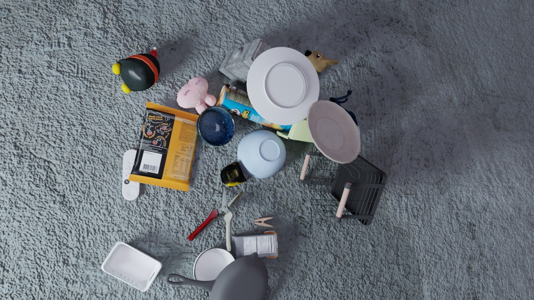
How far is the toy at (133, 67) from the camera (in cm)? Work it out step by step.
Edge pixels: (112, 71), (157, 55)
Actual size across the view ≈ 12.9 cm
Size in the image = √((157 - 112)² + (71 - 55)²) = 48 px
Focal length ≈ 380 px
Distance = focal length · actual size / size in the image = 380 · 12.9 / 48 = 102.1 cm
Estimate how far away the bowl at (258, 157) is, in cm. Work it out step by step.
Edge pixels: (236, 154), (286, 154)
Actual size across the view ≈ 14.5 cm
Size in the image = 286 - 236 = 50 px
Distance = focal length · actual size / size in the image = 380 · 14.5 / 50 = 110.2 cm
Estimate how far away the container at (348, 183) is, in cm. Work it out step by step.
Edge pixels: (299, 180), (386, 180)
Actual size across the view ≈ 24.9 cm
Size in the image = 386 - 299 = 87 px
Distance = focal length · actual size / size in the image = 380 · 24.9 / 87 = 108.8 cm
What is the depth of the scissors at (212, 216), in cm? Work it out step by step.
Edge pixels: (243, 191), (227, 250)
Actual size across the view ≈ 16.7 cm
Size in the image = √((243 - 227)² + (250 - 191)²) = 61 px
Distance = focal length · actual size / size in the image = 380 · 16.7 / 61 = 104.0 cm
